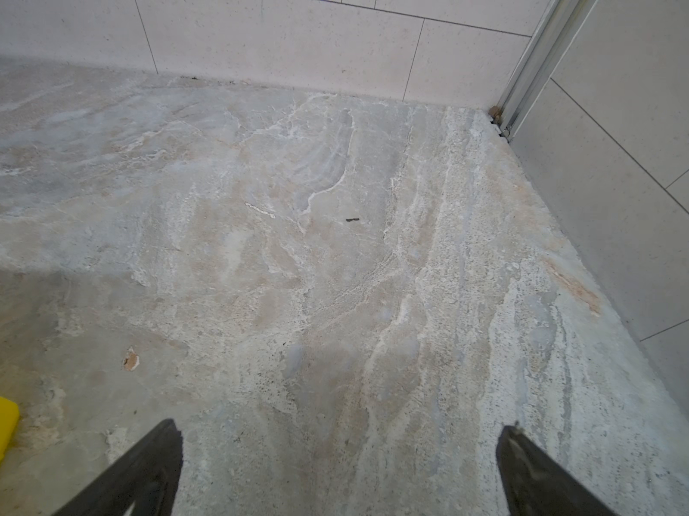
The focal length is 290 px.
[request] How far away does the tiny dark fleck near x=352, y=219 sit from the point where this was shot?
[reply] Roughly 23.9 cm
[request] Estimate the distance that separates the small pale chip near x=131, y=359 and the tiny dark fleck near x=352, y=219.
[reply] Roughly 16.7 cm
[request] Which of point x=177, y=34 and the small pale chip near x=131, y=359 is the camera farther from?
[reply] Point x=177, y=34
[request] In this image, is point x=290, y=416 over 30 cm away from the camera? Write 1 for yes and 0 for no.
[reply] 0
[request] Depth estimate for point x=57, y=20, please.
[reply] Roughly 31.6 cm
